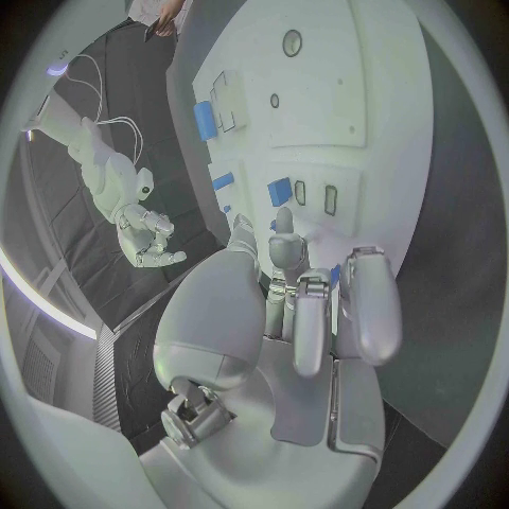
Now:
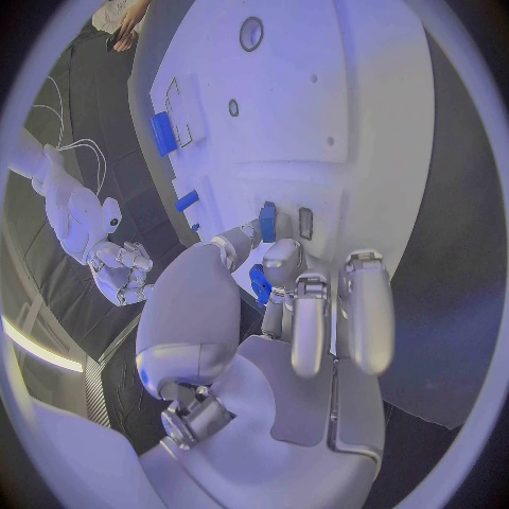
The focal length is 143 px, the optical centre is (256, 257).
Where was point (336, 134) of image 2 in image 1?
[356, 123]
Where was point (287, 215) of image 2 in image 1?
[315, 193]
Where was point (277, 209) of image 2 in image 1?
[306, 187]
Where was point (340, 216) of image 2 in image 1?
[360, 194]
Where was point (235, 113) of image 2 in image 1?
[276, 105]
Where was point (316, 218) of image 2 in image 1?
[340, 195]
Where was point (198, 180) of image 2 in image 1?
[235, 163]
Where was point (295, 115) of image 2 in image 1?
[324, 108]
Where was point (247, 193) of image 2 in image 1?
[281, 174]
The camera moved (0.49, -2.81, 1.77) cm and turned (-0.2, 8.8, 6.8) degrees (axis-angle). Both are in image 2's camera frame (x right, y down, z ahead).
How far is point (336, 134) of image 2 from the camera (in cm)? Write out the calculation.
In image 1: (356, 123)
Lens distortion: too large to triangulate
Estimated depth: about 6.3 cm
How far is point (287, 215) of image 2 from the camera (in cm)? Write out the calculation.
In image 1: (315, 193)
Lens distortion: too large to triangulate
Estimated depth: about 12.0 cm
